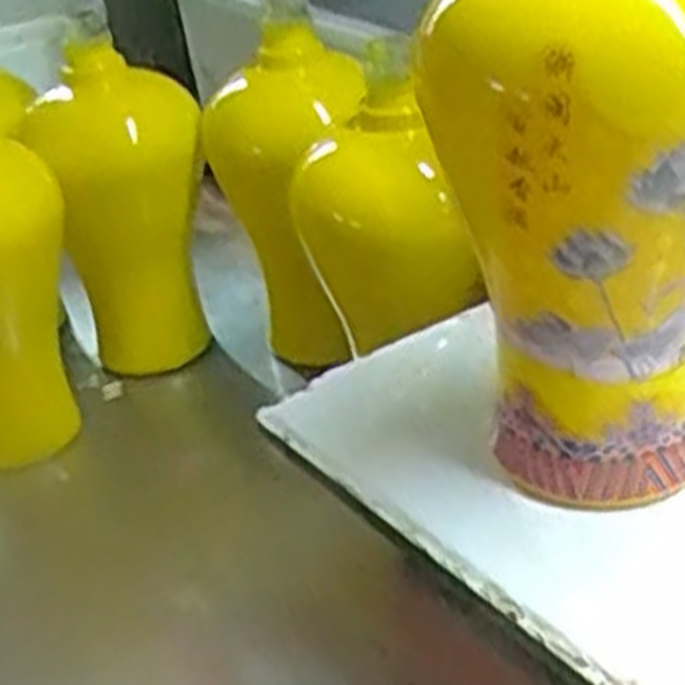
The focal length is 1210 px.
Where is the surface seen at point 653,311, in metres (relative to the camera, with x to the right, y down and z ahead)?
(0.089, -0.009, 0.354)

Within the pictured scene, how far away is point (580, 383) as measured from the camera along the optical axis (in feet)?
1.23

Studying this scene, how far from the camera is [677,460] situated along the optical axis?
0.40 meters

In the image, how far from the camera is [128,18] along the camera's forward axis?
3.492 ft

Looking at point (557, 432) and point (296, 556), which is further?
point (296, 556)

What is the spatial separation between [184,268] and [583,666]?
0.43 metres

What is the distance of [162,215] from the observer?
2.260ft

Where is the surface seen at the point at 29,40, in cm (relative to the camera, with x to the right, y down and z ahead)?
(-24.1, -23.3, 91.3)

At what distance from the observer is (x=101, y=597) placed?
1.922 ft

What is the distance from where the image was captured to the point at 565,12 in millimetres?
324

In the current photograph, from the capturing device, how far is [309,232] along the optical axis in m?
0.59

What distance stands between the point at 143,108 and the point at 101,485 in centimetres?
21.1

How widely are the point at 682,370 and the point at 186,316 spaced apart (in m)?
0.40

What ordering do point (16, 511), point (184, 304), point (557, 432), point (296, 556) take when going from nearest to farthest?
1. point (557, 432)
2. point (296, 556)
3. point (16, 511)
4. point (184, 304)

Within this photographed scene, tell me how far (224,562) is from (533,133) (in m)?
0.34

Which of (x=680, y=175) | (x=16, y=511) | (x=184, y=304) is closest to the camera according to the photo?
(x=680, y=175)

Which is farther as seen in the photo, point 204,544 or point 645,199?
point 204,544

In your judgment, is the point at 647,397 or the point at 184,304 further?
the point at 184,304

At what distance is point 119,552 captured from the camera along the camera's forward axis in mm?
614

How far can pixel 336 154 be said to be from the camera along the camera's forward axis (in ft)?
1.87

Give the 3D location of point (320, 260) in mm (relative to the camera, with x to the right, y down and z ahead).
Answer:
(-11, -40, 590)

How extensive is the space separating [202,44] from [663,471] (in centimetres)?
64.1

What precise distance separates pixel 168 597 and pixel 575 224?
12.66 inches
